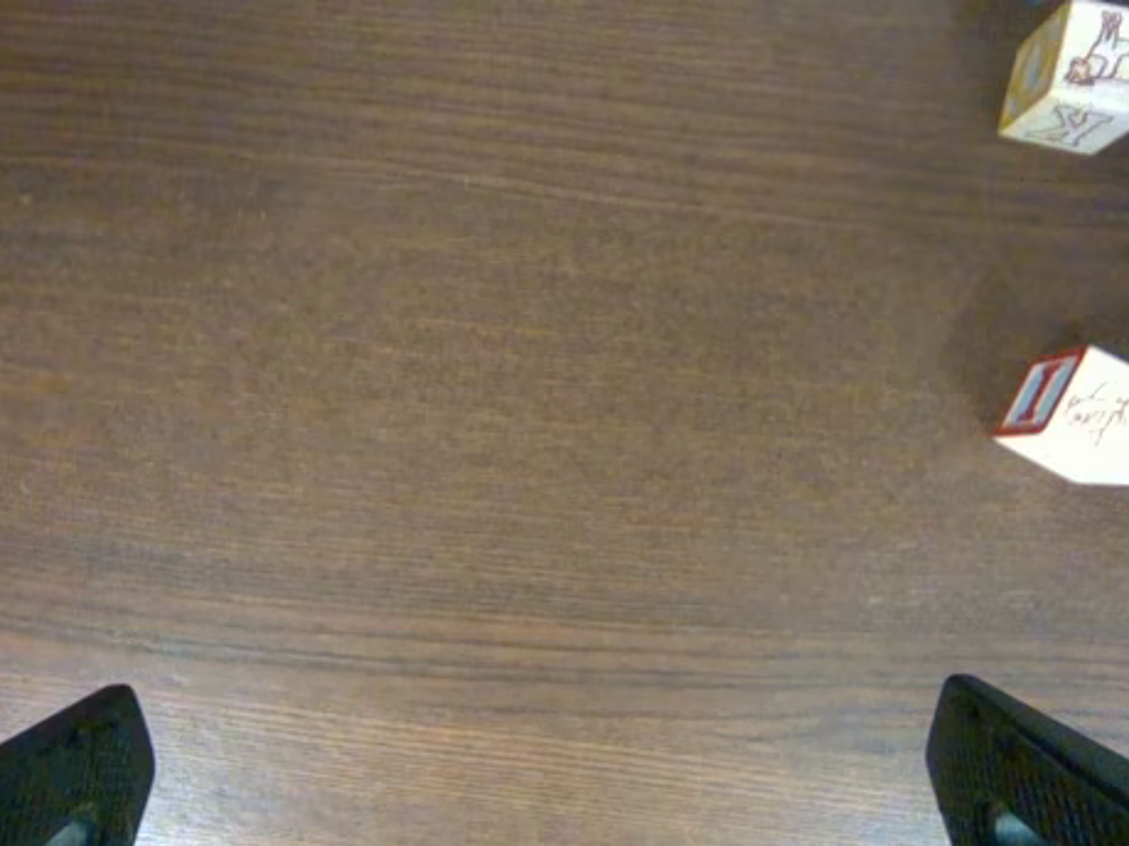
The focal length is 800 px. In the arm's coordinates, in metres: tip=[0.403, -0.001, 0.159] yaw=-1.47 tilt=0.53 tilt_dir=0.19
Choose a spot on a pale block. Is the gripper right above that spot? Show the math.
Pale block: pixel (1093, 409)
Going straight down, the gripper lands at: (571, 582)
Gap right in the image: about 0.149 m
Gap up in the image: about 0.054 m
Image right, in the arm's axes = (cos(yaw), sin(yaw)) = (cos(-1.47), sin(-1.47)) = (0.101, -0.995)
Image up, in the arm's axes = (-sin(yaw), cos(yaw)) = (0.995, 0.101)
Move = gap right * image right + gap up * image up = 0.149 * (0.101, -0.995) + 0.054 * (0.995, 0.101) = (0.069, -0.143) m
Goal = tip + move = (0.403, -0.001) + (0.069, -0.143) = (0.472, -0.144) m
Distance to move = sqrt(0.069^2 + (-0.143)^2) = 0.159 m
Lined up (within 0.02 m)? 0.159 >= 0.02, so no
